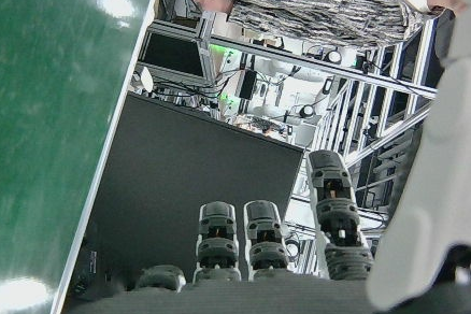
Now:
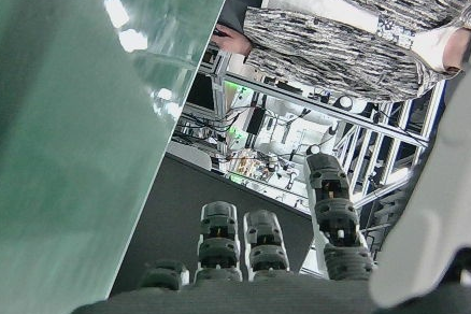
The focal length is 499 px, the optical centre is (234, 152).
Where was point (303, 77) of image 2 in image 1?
[288, 30]
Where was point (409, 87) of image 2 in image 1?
[395, 31]
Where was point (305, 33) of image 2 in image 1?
out of view
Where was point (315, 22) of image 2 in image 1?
out of view
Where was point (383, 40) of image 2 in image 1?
out of view
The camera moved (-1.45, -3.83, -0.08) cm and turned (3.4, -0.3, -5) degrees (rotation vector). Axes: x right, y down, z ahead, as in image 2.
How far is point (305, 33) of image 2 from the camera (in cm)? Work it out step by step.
Same point in image 1: out of view, so can't triangulate
Estimated depth ≈ 153.8 cm
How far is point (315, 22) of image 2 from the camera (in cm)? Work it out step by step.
Same point in image 1: out of view, so can't triangulate
Estimated depth ≈ 152.4 cm
